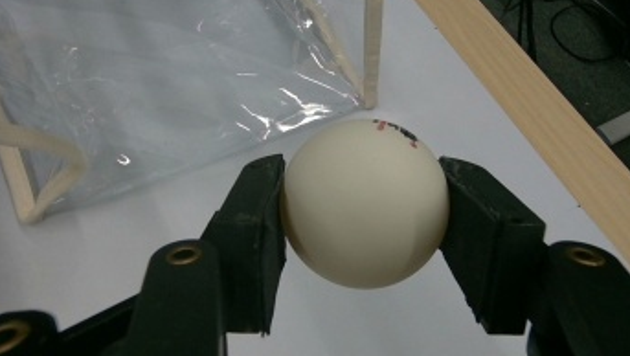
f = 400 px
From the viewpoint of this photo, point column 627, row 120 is 117.6 cm away.
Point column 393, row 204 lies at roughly 7.8 cm from the camera.
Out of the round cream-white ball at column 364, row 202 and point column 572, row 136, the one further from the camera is point column 572, row 136.
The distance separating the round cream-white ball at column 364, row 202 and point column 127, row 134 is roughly 24.2 cm.
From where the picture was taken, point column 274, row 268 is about 8.1 cm away.
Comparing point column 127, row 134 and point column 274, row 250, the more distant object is point column 127, row 134.
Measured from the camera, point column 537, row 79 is 38.6 cm away.
